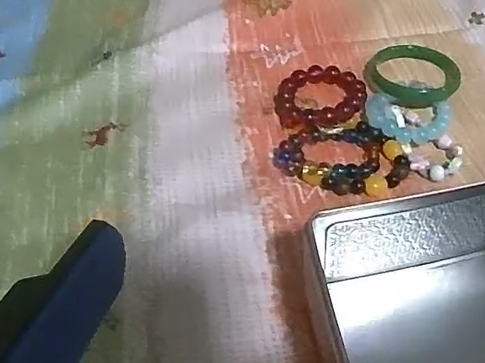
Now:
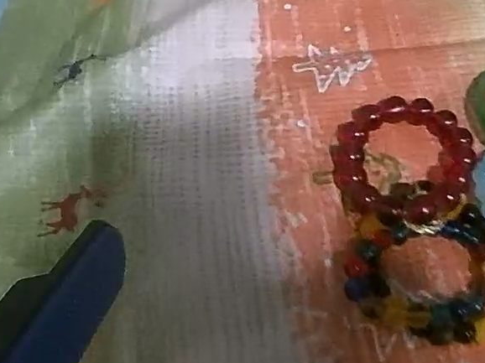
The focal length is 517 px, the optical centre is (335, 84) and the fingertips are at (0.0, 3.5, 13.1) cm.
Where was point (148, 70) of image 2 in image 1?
[156, 56]
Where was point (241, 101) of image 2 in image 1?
[217, 73]
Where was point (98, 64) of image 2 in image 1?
[123, 52]
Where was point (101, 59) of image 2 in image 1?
[124, 49]
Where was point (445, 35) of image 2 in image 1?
[353, 37]
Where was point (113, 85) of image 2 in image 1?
[133, 64]
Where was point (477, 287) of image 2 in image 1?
[366, 163]
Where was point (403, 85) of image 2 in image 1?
[322, 62]
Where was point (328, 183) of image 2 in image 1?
[271, 113]
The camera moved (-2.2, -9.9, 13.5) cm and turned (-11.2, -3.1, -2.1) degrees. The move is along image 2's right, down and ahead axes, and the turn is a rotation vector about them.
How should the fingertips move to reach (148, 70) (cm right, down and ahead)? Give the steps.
Match in image 1: (156, 56)
Lens distortion: small
Without the rotation = (156, 56) rotated by (11.2, 3.1, 2.1) degrees = (185, -53)
Disparity in y = -53 - 70 = -123 px
Pixels from centre = -53 - 84 = -137 px
Depth = (focal length * move down - pixels from centre * move ahead) / disparity = (517 * (-9.9) - (-137) * 13.5) / (-123) = (-5118.3 - (-1849.5)) / (-123) = -3268.8 / (-123) = 26.6 cm
Right of the camera: about -10.1 cm
Down from the camera: about -0.7 cm
From the fingertips = (right, down, depth) - fingertips = (-10.1, -0.7, 26.6) - (0.0, 3.5, 13.1) = (-10.1, -4.2, 13.5) cm
Between the fingers? no
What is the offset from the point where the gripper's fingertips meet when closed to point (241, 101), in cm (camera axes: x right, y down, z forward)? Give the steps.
Match in image 1: (217, 73)
Lens distortion: small
Without the rotation = (217, 73) rotated by (11.2, 3.1, 2.1) degrees = (246, -33)
Disparity in y = -33 - 101 = -134 px
Pixels from centre = -33 - 84 = -117 px
Depth = (focal length * move down - pixels from centre * move ahead) / disparity = (517 * (-9.9) - (-117) * 13.5) / (-134) = (-5118.3 - (-1579.5)) / (-134) = -3538.8 / (-134) = 26.4 cm
Right of the camera = (x - centre x) * depth / focal length = (241 - 335) * 26.4 / 517 = -4.8 cm
Down from the camera = (y - centre y) * depth / focal length = (101 - 84) * 26.4 / 517 = 0.9 cm
From the fingertips = (right, down, depth) - fingertips = (-4.8, 0.9, 26.4) - (0.0, 3.5, 13.1) = (-4.8, -2.6, 13.3) cm
Between the fingers? no
